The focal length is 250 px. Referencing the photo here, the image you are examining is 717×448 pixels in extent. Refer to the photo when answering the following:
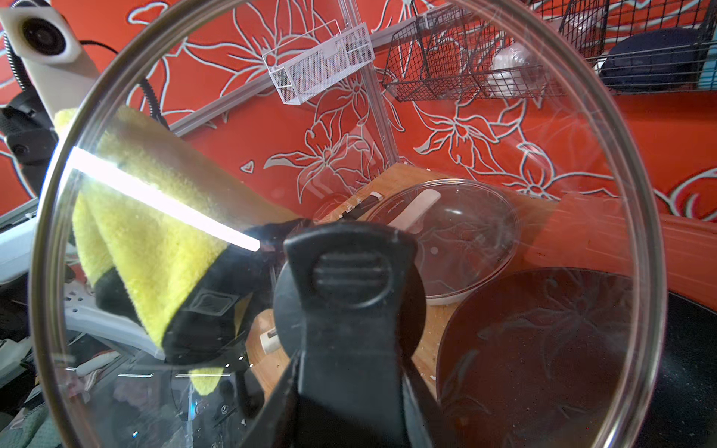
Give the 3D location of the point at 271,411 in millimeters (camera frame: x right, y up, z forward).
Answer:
(-21, -48, 66)

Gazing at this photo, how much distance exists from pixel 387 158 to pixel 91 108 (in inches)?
36.76

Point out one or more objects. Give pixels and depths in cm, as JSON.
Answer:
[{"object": "pot lid", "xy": [505, 128], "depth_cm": 58.5}]

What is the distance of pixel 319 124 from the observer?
826mm

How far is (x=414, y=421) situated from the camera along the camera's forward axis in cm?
6.7

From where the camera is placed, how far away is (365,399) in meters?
0.07

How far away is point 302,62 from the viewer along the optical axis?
591 mm

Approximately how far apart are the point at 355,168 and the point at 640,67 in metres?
0.73

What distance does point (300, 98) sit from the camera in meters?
0.62

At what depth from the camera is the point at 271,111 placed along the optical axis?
739 mm

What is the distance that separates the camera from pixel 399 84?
2.397 feet

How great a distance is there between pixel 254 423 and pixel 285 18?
0.85m

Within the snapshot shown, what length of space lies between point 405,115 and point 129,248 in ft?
2.71

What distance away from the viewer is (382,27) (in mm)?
705

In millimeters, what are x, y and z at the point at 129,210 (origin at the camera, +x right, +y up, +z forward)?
(-129, 4, 146)

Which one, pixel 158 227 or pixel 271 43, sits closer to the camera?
pixel 158 227

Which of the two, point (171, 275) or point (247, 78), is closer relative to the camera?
point (171, 275)

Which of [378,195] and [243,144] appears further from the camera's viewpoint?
[378,195]
